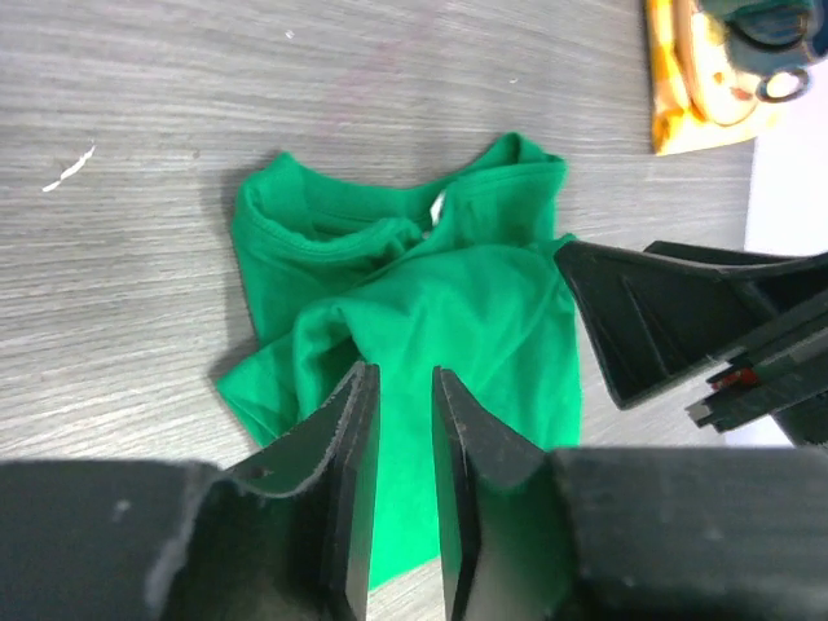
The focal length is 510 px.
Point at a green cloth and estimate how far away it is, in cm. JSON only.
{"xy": [352, 274], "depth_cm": 24.2}
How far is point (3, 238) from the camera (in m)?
0.18
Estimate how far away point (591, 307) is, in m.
0.22
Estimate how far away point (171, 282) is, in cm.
21.5
